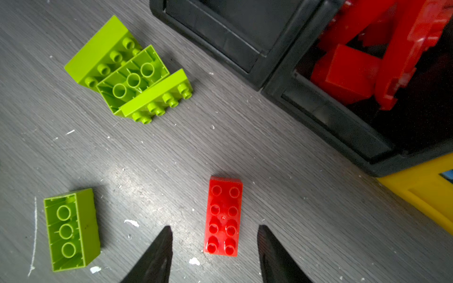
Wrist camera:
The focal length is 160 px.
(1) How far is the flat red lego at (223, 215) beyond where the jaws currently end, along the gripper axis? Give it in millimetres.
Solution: Looks like 40 mm.
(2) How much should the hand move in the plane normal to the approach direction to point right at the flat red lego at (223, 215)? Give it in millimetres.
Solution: Go 3 mm right and 33 mm down.
